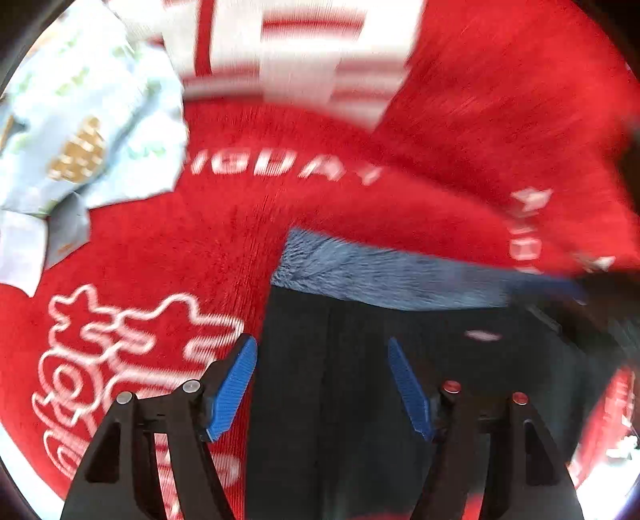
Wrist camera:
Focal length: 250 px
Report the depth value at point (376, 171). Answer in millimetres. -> roughly 238 millimetres
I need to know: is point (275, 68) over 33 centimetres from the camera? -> no
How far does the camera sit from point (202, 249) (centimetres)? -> roughly 16.9 centimetres
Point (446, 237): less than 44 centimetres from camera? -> yes
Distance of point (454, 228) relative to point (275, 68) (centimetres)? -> roughly 25.4 centimetres
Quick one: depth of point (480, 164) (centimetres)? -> roughly 23.9 centimetres
